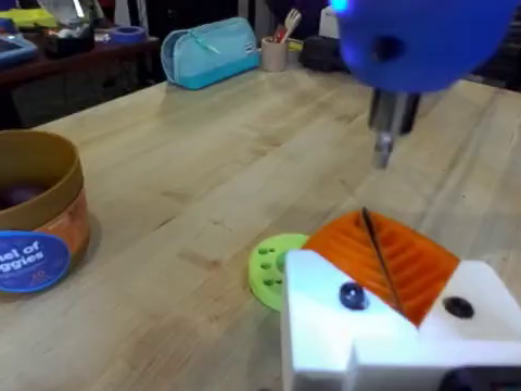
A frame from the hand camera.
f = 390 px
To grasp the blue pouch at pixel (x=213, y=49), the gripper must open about 11 centimetres.
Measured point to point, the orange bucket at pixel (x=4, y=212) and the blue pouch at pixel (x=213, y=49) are 57 centimetres apart.
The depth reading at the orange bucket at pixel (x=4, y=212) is 29 centimetres.
